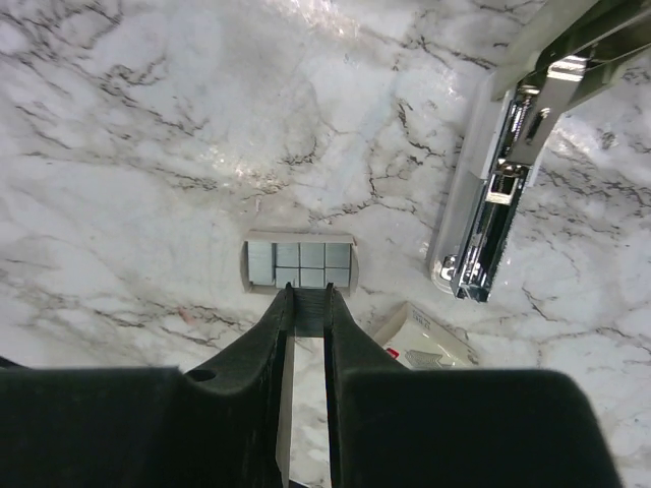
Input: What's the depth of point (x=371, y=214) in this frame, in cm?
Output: Estimated at 19.7 centimetres.
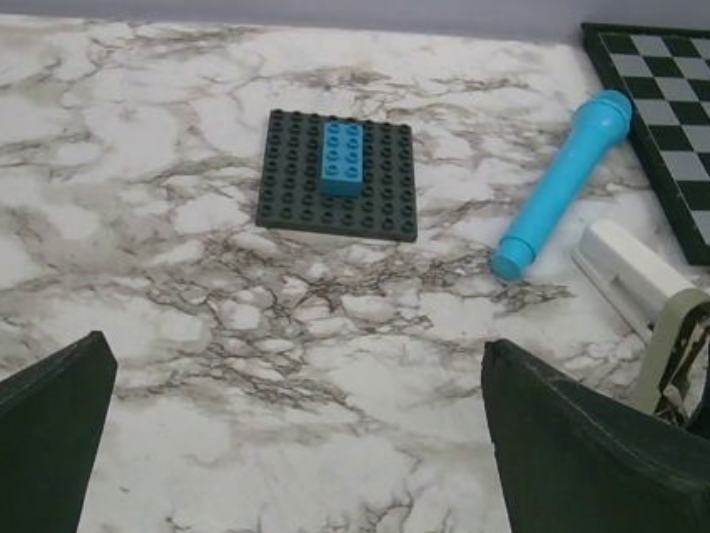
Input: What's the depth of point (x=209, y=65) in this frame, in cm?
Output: Estimated at 61.8 centimetres.
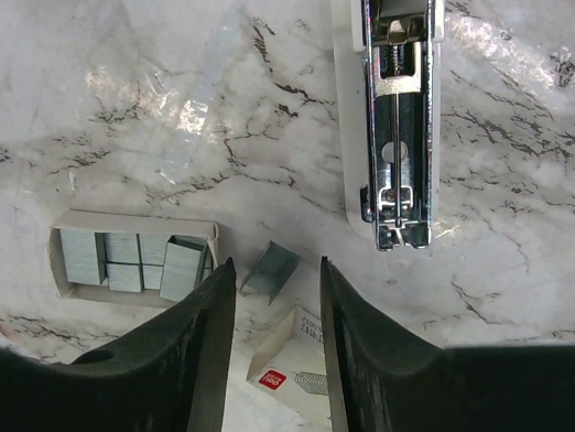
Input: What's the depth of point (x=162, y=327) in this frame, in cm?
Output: Estimated at 9.2 centimetres.
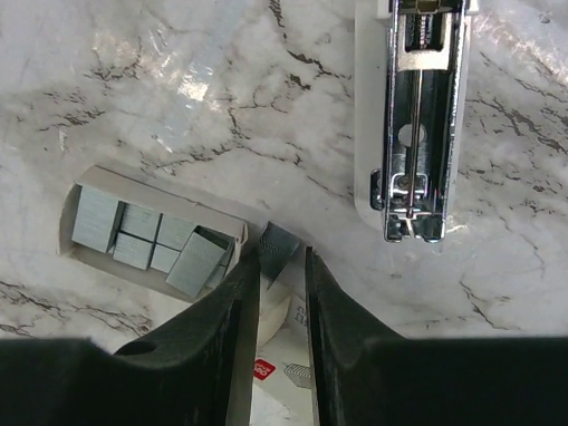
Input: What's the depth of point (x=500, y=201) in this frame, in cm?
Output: Estimated at 13.6 centimetres.
